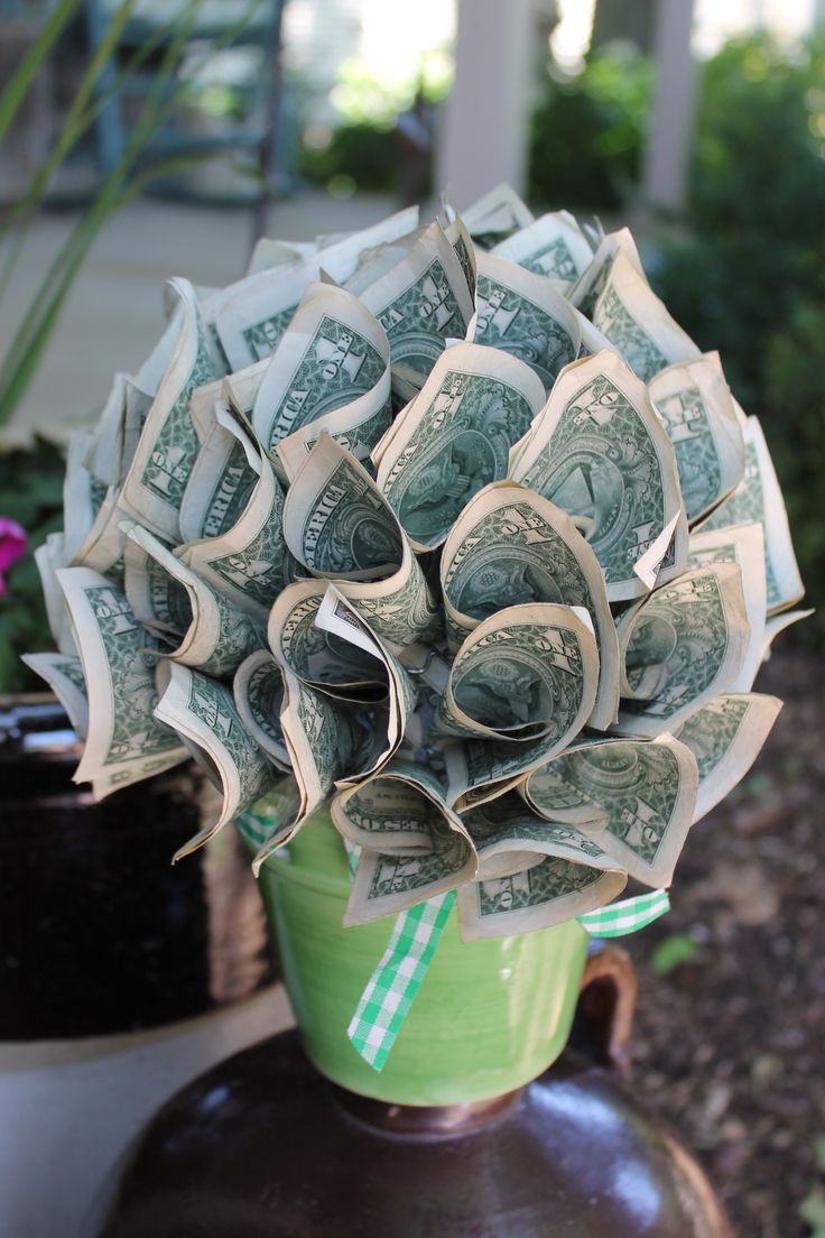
Question: Determine the length of the green ceramic pot located at [452, 1007]. Measure in mm. Tell me briefly.
Answer: That's around 130 mm.

Question: Teleop here, how wide is the jug handle so I can set the jaws? Measure in mm. Tell me briefly.
Answer: Around 27 mm across.

Question: In the real world, how wide is the money bouquet located at [428, 564]? Measure in mm. Tell me briefly.
Answer: My estimate is 276 mm.

